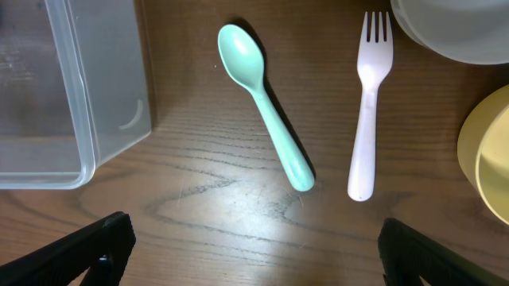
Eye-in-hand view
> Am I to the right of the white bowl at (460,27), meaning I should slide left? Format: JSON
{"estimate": false}
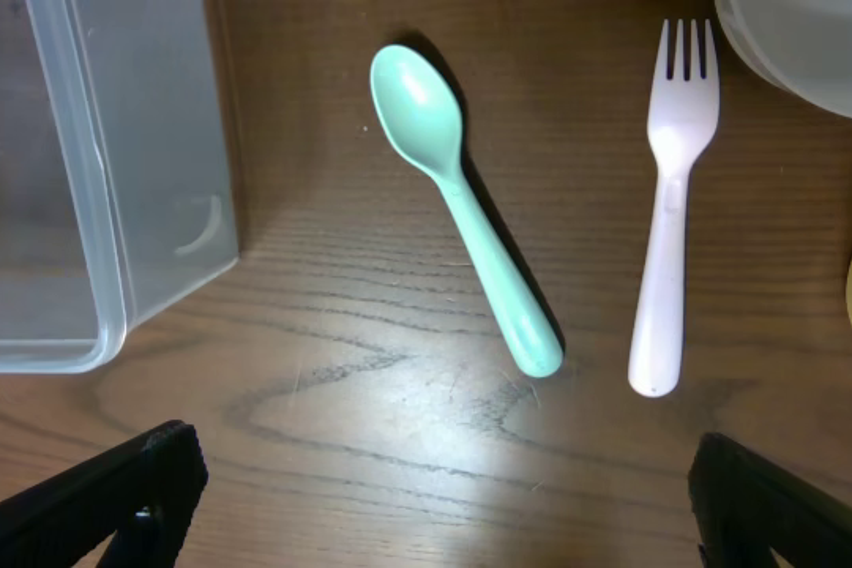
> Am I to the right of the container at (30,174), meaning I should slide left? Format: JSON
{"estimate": true}
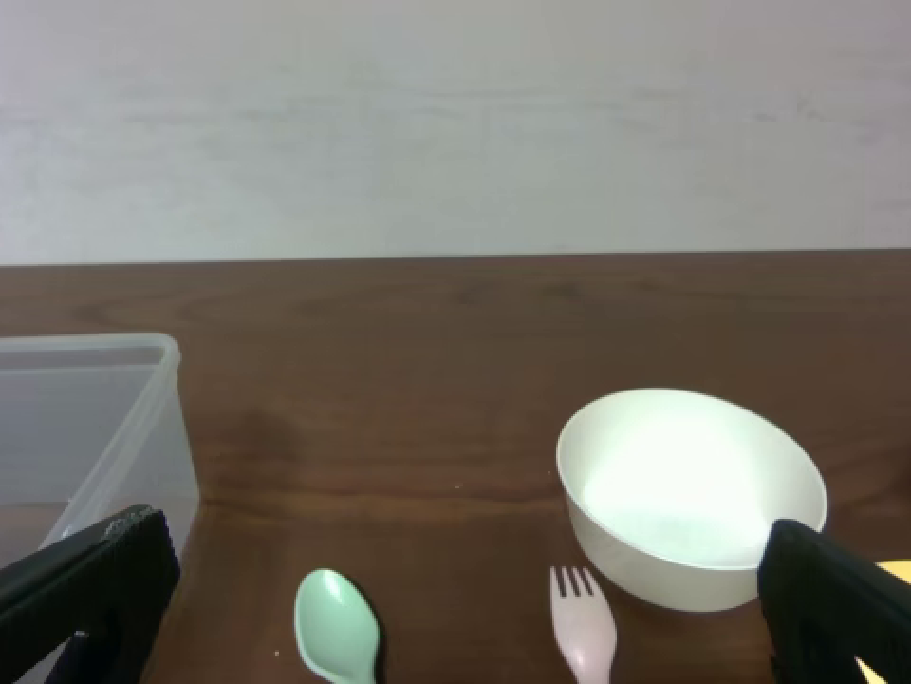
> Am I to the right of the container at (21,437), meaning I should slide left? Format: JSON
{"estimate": true}
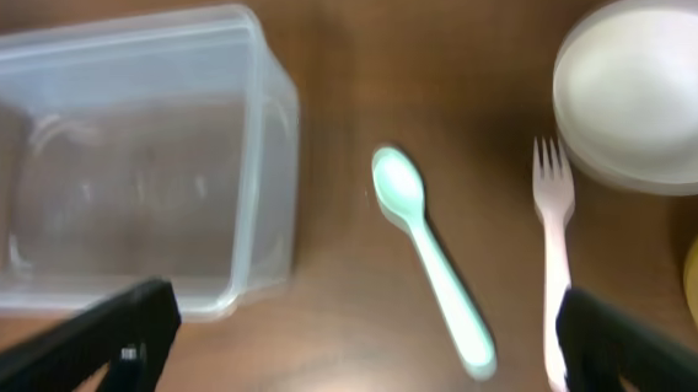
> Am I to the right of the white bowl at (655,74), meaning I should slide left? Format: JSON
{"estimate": false}
